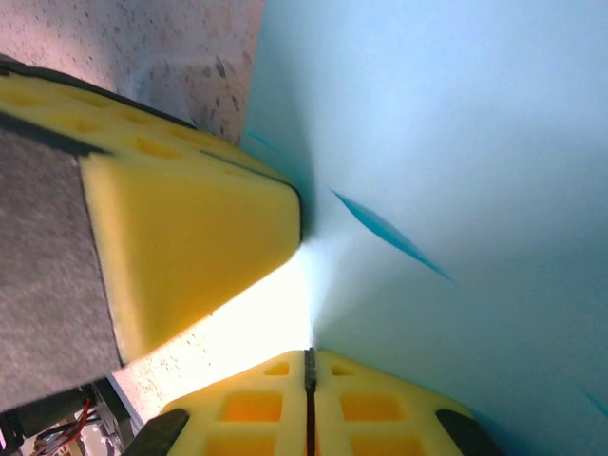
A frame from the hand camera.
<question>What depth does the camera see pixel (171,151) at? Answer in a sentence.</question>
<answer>The distance between the camera and pixel (171,151) comes out to 6.7 cm.</answer>
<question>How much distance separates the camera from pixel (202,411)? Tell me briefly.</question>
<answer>The camera sees pixel (202,411) at a depth of 6.2 cm.</answer>
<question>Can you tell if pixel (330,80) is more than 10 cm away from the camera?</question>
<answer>no</answer>
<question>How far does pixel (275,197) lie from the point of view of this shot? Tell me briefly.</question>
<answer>In camera coordinates, pixel (275,197) has a depth of 7.1 cm.</answer>
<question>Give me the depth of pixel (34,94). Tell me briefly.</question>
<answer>Pixel (34,94) has a depth from the camera of 6.9 cm.</answer>
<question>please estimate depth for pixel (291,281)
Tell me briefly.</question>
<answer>Pixel (291,281) lies at roughly 9.2 cm from the camera.</answer>
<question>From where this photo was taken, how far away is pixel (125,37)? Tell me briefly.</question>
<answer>The picture puts pixel (125,37) at a depth of 11.7 cm.</answer>
